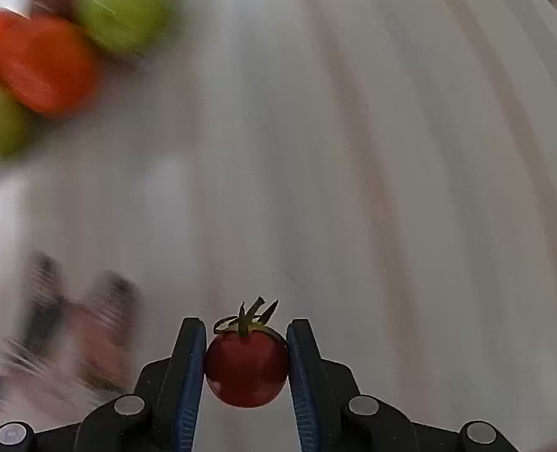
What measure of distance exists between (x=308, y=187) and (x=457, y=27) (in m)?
0.13

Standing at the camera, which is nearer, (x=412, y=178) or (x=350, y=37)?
(x=412, y=178)

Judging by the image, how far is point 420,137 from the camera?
0.18 meters

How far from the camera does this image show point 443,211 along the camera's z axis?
0.17 m

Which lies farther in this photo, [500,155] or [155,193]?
[155,193]

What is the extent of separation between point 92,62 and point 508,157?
0.743 feet

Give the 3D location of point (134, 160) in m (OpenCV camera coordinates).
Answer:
(-0.084, -0.039, 0.219)

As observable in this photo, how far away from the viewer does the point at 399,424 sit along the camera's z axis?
0.231 ft

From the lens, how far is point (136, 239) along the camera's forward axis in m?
0.21

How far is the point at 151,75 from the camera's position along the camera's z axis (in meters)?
0.23

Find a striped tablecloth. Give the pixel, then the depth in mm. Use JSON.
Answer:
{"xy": [439, 180], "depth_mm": 171}

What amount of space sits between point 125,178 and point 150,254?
0.05m

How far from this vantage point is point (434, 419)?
14.9 centimetres

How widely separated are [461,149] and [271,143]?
9.5 cm

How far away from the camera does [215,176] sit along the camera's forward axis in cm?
20.2

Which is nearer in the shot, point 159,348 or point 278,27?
point 159,348

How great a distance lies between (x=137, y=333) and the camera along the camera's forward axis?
0.20 meters

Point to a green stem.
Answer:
(245, 319)

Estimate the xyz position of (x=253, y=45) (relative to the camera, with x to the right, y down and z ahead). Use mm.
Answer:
(-13, -106, 214)

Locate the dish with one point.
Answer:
(146, 56)
